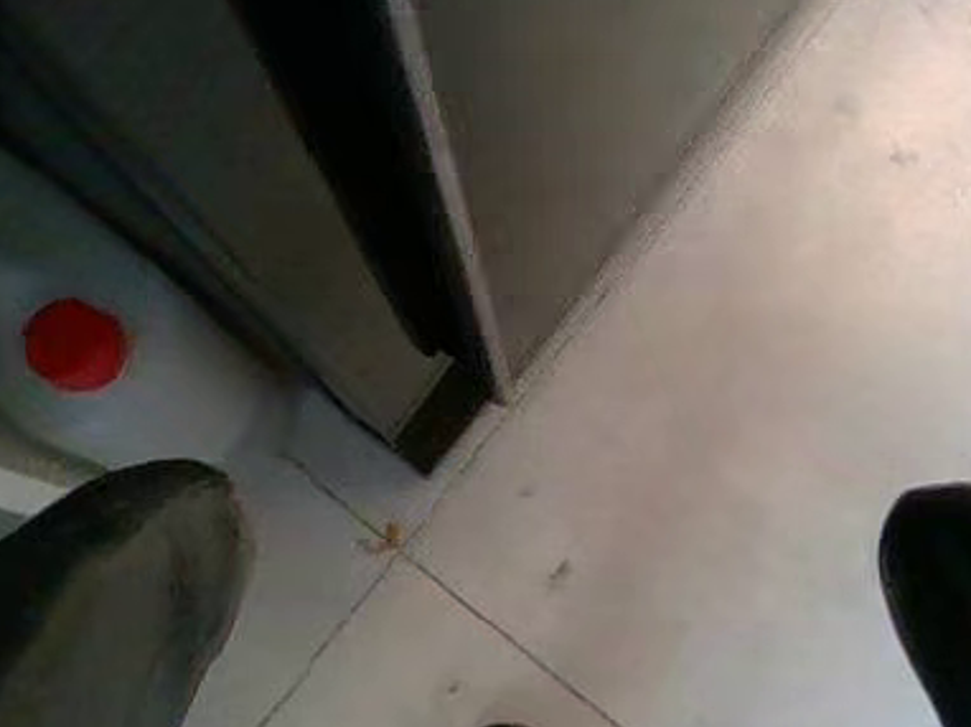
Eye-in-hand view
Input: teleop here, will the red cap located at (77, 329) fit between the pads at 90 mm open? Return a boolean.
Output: True
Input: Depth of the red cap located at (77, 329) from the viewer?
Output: It's 486 mm away.
